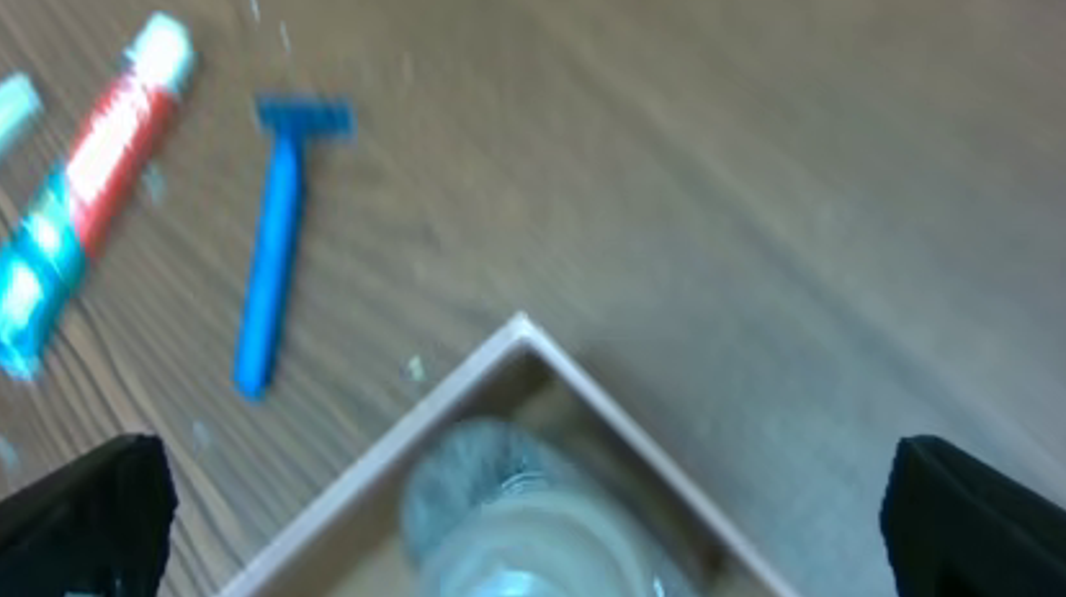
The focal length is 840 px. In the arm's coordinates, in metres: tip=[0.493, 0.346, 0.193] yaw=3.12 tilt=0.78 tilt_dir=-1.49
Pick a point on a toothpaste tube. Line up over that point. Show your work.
Toothpaste tube: pixel (39, 266)
Going straight down, the gripper lands at: (553, 487)
Error right in the picture ≈ -0.204 m
Error up in the picture ≈ 0.078 m
Picture right, in the arm's axes = (cos(yaw), sin(yaw)) = (cos(3.12), sin(3.12)) = (-1.000, 0.022)
Picture up, in the arm's axes = (-sin(yaw), cos(yaw)) = (-0.022, -1.000)
Move = error right × picture right + error up × picture up = -0.204 × (-1.000, 0.022) + 0.078 × (-0.022, -1.000) = (0.202, -0.082) m
Goal = tip + move = (0.493, 0.346) + (0.202, -0.082) = (0.695, 0.264) m
Length of the move = √(0.202² + (-0.082)²) = 0.218 m
Already lined up (within 0.02 m)? 0.218 ≥ 0.02, so no
